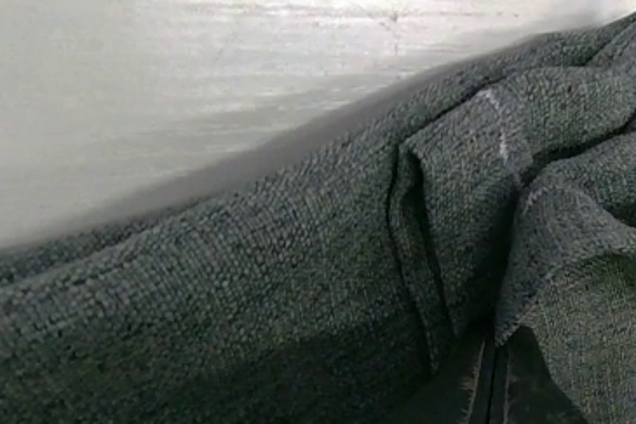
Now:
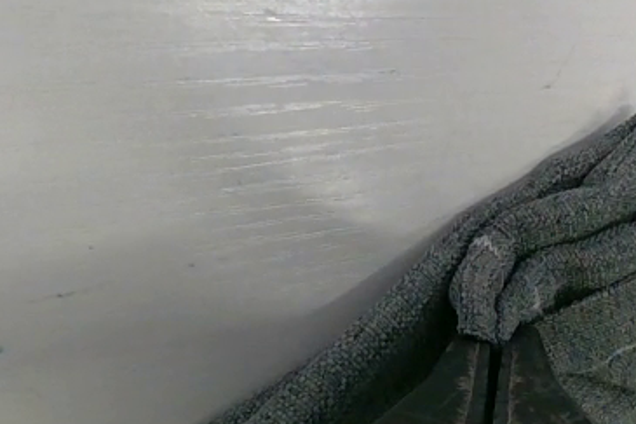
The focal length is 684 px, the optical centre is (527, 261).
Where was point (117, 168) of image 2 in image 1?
out of view
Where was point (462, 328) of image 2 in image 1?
moved
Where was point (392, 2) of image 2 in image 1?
out of view
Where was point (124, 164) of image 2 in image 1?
out of view
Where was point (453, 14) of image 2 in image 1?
out of view
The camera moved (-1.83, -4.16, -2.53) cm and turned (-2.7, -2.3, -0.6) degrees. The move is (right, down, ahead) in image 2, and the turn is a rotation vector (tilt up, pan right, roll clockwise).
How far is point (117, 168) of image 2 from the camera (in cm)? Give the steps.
Same point in image 1: out of view, so can't triangulate
Depth by eye: about 10.4 cm
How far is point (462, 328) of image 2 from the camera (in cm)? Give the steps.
Same point in image 1: it moved, so can't triangulate
Depth by eye: about 13.9 cm
